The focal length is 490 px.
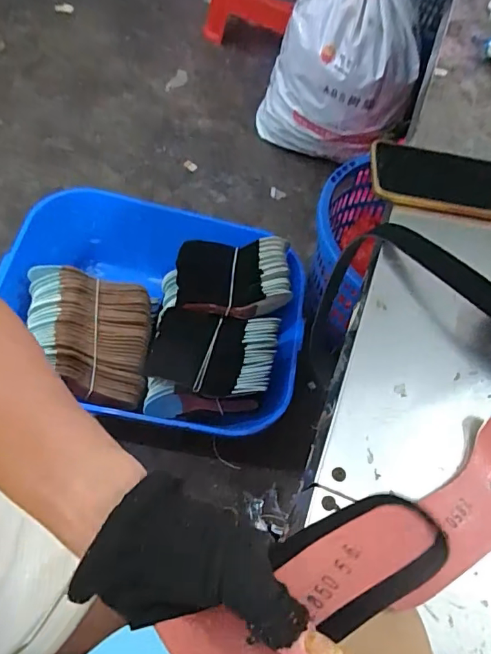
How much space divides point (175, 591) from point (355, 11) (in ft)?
4.522

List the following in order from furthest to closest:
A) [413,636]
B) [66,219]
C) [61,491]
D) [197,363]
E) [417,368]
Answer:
[66,219], [197,363], [417,368], [413,636], [61,491]

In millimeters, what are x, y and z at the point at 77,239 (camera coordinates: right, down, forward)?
(-393, -196, 1193)

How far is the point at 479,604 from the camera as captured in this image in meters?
0.296

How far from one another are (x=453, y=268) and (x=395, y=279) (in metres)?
0.048

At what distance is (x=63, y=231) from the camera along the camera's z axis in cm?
118.0

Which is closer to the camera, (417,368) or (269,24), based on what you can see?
(417,368)

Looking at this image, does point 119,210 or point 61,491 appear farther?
point 119,210

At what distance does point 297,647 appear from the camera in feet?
0.610

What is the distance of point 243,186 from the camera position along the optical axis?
156.3 centimetres

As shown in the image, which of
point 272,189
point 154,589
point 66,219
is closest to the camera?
point 154,589

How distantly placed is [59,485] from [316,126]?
1412 millimetres

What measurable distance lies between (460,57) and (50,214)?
868mm

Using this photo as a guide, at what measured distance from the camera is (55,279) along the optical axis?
100.4cm

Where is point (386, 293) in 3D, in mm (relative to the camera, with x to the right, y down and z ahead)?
(121, -26, 429)

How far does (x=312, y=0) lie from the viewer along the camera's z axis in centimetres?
131.9

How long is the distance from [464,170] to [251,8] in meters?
1.545

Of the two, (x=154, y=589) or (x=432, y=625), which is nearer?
(x=154, y=589)

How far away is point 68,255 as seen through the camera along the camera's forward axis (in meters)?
1.204

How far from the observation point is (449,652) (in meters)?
0.276

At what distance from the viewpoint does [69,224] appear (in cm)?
117.3

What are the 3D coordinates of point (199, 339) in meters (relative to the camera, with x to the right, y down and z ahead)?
(-0.092, 0.030, 0.983)

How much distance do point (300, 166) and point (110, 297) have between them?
83.0cm
